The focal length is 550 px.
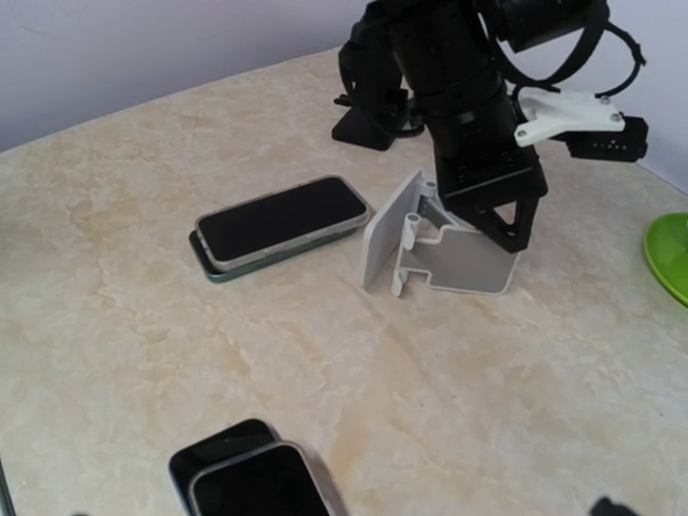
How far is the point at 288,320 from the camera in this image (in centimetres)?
43.1

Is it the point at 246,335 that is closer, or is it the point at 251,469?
the point at 251,469

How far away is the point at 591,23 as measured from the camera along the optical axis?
0.28 meters

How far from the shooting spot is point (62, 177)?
1.877 feet

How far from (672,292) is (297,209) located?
347mm

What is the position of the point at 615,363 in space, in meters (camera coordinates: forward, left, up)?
(0.401, -0.218, -0.083)

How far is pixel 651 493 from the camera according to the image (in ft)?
1.06

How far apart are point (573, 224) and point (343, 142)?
0.881ft

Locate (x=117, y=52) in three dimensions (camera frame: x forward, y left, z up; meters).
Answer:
(0.677, 0.295, 0.275)

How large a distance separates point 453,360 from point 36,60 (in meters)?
0.61

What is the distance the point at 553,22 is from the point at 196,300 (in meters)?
0.33

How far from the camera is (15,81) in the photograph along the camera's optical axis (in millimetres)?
617

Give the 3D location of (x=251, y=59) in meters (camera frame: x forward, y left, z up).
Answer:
(0.805, 0.134, 0.304)

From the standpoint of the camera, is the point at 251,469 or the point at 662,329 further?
the point at 662,329

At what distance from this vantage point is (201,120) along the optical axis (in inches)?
25.91

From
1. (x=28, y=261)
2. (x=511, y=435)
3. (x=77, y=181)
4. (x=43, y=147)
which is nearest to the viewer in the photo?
(x=511, y=435)

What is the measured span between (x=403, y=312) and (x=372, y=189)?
0.17 m

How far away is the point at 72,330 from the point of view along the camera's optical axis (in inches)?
16.45

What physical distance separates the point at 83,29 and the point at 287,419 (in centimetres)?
56.3

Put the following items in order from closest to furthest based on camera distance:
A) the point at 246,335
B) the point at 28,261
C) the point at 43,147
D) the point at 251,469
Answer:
1. the point at 251,469
2. the point at 246,335
3. the point at 28,261
4. the point at 43,147

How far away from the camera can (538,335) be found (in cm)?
42.2

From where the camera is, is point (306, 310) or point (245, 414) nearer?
point (245, 414)

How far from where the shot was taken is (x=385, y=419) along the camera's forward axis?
36.8 cm
